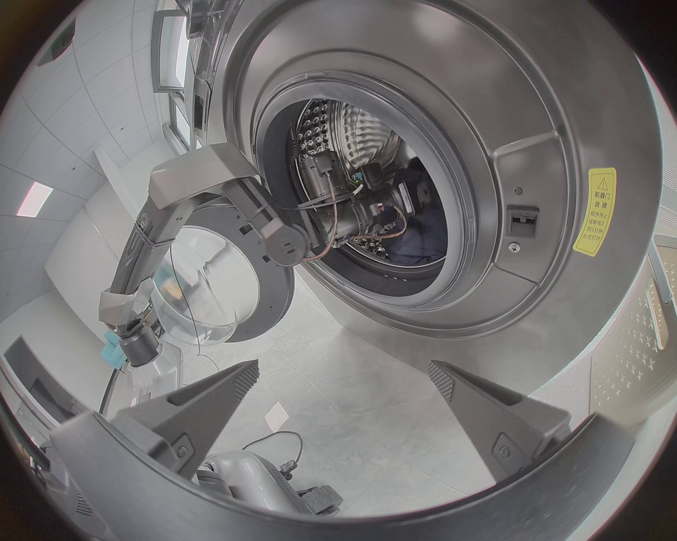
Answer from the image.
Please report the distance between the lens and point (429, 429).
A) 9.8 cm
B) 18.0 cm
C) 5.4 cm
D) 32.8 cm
D)
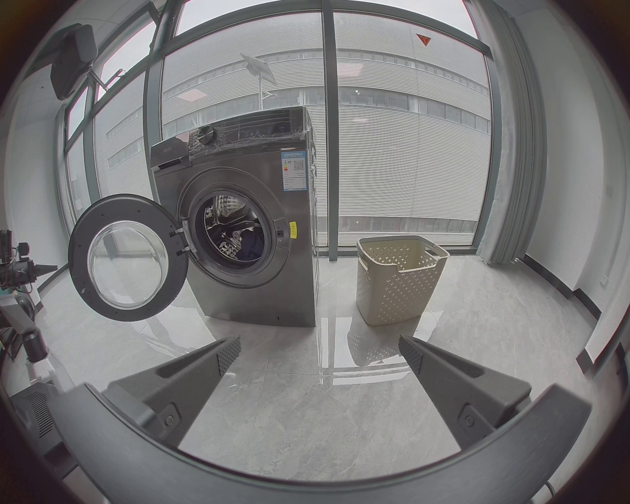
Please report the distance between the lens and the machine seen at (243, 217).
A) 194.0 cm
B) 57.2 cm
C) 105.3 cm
B)
